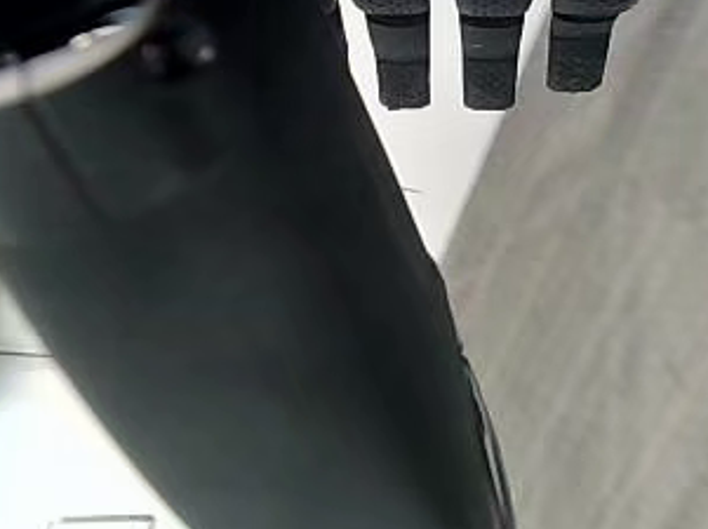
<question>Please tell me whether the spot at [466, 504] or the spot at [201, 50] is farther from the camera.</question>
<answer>The spot at [466, 504].</answer>
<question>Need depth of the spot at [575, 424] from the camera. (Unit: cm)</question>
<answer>About 102.7cm.</answer>
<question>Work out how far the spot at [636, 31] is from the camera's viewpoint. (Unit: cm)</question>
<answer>About 97.4cm.</answer>
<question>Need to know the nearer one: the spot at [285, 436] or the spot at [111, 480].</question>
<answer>The spot at [285, 436].</answer>
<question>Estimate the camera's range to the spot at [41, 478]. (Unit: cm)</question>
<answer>About 106.2cm.</answer>
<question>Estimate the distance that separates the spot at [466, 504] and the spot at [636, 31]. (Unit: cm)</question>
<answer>About 105.0cm.</answer>
